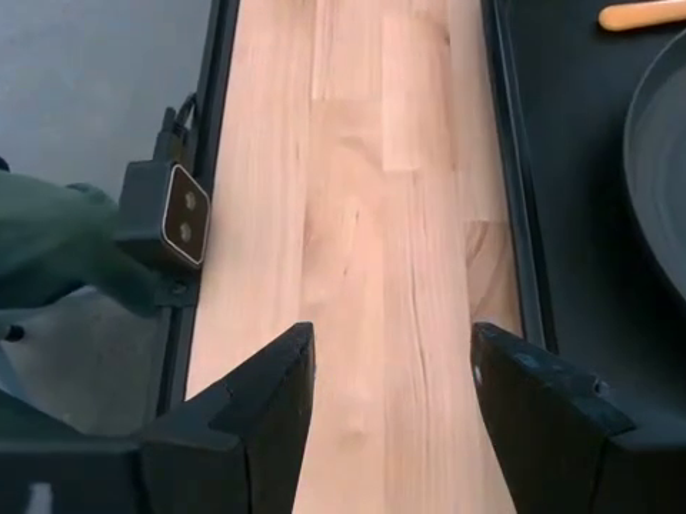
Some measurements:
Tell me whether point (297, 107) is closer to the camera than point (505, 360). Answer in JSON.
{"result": false}
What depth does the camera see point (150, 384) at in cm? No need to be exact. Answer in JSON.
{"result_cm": 25}
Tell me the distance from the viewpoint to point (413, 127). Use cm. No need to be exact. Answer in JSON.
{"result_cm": 30}
